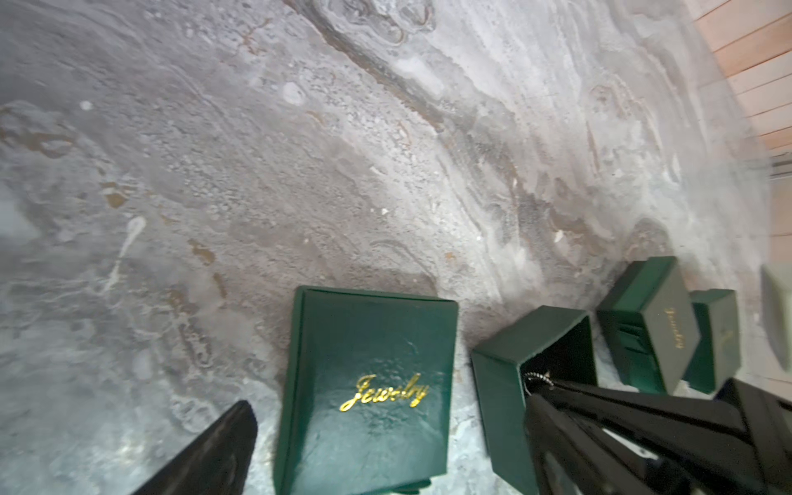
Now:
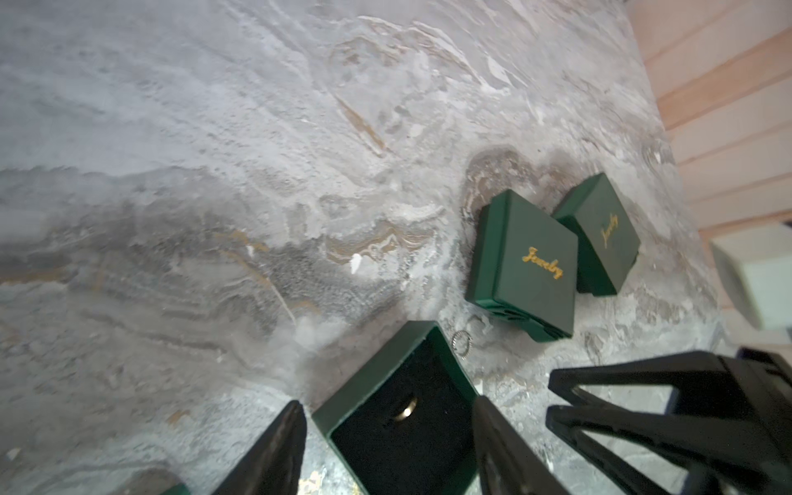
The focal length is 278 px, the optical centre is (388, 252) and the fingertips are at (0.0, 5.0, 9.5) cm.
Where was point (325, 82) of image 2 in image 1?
[584, 104]
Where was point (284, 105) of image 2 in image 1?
[560, 103]
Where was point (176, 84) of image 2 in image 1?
[519, 53]
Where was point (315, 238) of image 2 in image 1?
[546, 202]
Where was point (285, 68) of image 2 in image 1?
[569, 80]
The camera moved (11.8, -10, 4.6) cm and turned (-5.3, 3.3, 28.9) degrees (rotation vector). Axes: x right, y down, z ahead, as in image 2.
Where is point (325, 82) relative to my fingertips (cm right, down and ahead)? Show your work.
In image 1: (584, 104)
Lens distortion: small
Without the rotation = (584, 104) rotated by (5.3, -3.3, -28.9) degrees = (470, -2)
Parallax in x = 470 - 325 = 145 px
Pixels from centre = 470 - 388 = 82 px
Depth = (focal length * move right - pixels from centre * move ahead) / parallax = (278 * 11.8 - 82 * 4.6) / 145 = (3280.4 - 377.2) / 145 = 2903.2 / 145 = 20.0 cm
Right of the camera ≈ -4.6 cm
Down from the camera ≈ -11.5 cm
Offset = (right, down, depth) - fingertips = (-4.6, -11.5, 20.0) - (0.0, 5.0, 9.5) = (-4.6, -16.5, 10.5) cm
If I closed now, would that point be between the fingertips? no
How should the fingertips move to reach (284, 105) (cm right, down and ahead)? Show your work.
In image 1: (560, 103)
Lens distortion: small
Without the rotation = (560, 103) rotated by (5.3, -3.3, -28.9) degrees = (448, 8)
Parallax in x = 448 - 284 = 164 px
Pixels from centre = 448 - 388 = 60 px
Depth = (focal length * move right - pixels from centre * move ahead) / parallax = (278 * 11.8 - 60 * 4.6) / 164 = (3280.4 - 276) / 164 = 3004.4 / 164 = 18.3 cm
Right of the camera ≈ -6.9 cm
Down from the camera ≈ -9.1 cm
Offset = (right, down, depth) - fingertips = (-6.9, -9.1, 18.3) - (0.0, 5.0, 9.5) = (-6.9, -14.1, 8.8) cm
If I closed now, would that point be between the fingertips? no
